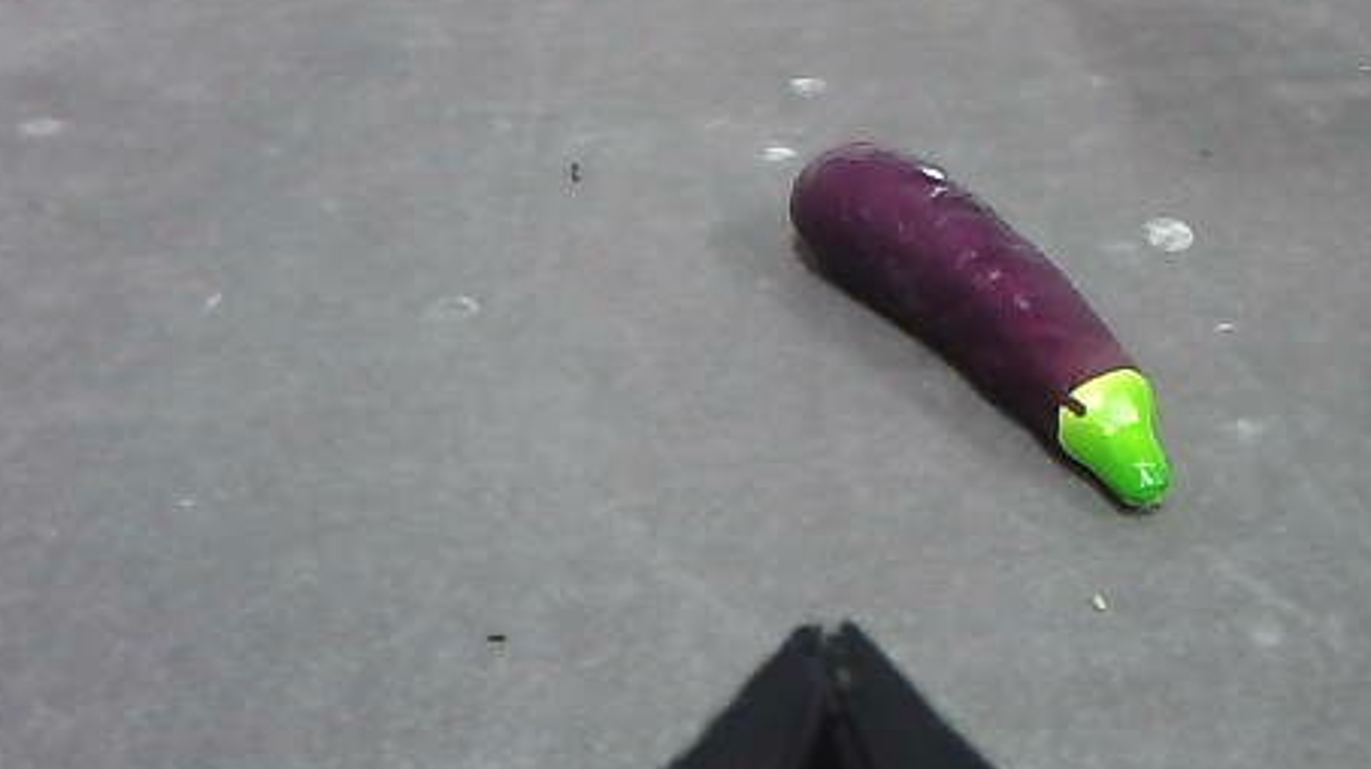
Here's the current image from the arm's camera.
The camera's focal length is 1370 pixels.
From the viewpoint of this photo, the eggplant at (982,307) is 37 centimeters away.
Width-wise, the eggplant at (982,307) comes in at 4 centimeters.
